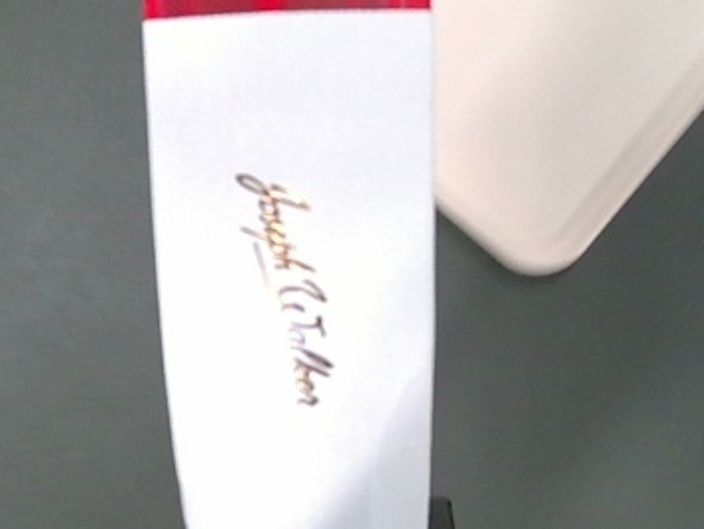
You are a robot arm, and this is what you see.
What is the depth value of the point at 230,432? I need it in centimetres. 11.3 cm
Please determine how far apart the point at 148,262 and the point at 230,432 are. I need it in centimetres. 34.7 cm
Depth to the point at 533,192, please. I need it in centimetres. 44.6 cm
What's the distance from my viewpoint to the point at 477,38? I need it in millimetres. 437 mm
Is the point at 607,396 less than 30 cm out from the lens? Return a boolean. false
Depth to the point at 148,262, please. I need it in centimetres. 44.5 cm
